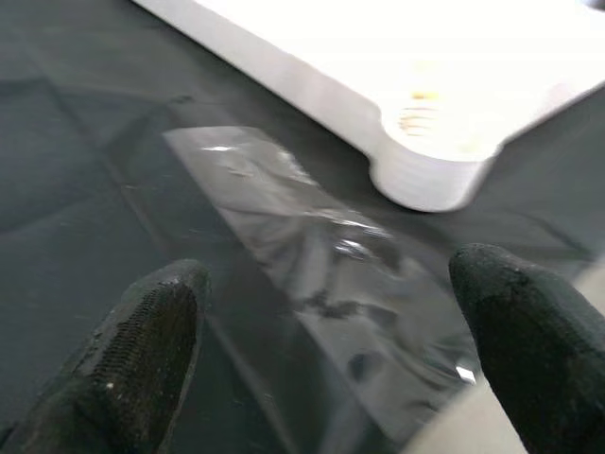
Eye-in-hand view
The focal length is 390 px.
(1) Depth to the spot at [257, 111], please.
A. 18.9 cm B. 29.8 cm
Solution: B
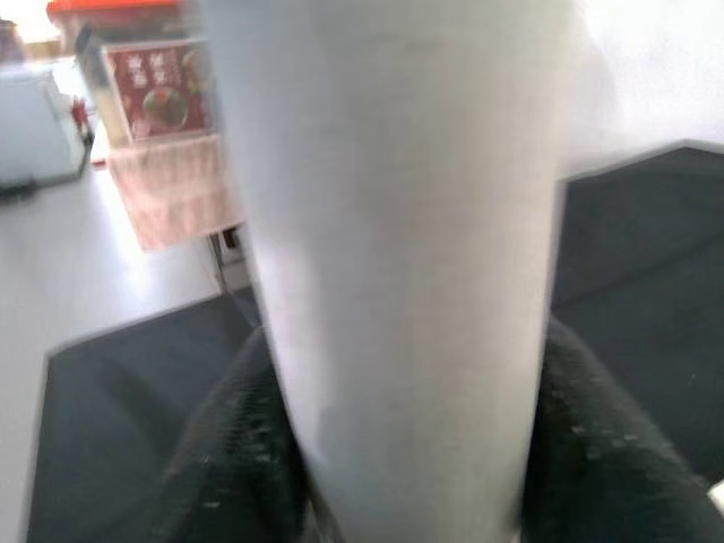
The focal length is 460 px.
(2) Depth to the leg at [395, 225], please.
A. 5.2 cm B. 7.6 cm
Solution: A
